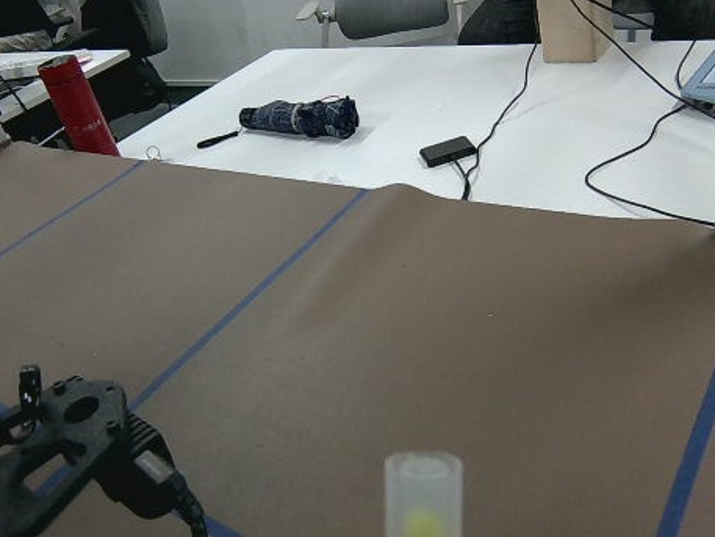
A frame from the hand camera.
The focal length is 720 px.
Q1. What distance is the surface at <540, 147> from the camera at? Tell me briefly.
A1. Close to 100.7 centimetres.

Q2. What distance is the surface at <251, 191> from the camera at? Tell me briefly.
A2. Close to 86.6 centimetres.

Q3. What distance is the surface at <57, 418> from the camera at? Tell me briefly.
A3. Close to 29.6 centimetres.

